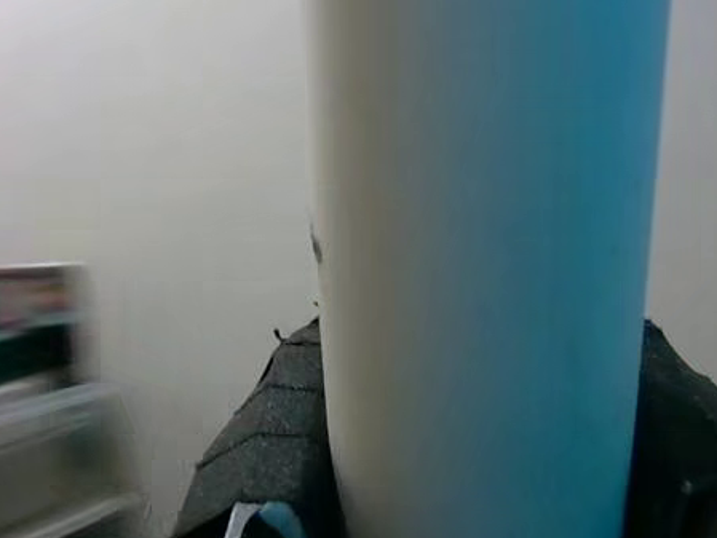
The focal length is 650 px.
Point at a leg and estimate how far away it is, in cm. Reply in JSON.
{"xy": [487, 240], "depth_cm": 5.5}
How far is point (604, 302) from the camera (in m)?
0.06
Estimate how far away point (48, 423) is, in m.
0.76
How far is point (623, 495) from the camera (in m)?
0.07
